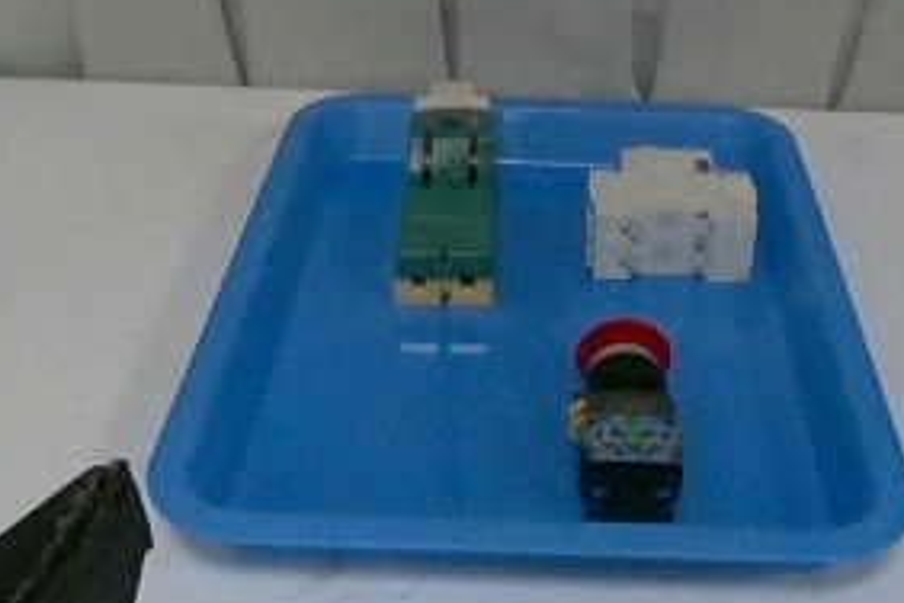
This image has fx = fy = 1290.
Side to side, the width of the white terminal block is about 0.075 metres.
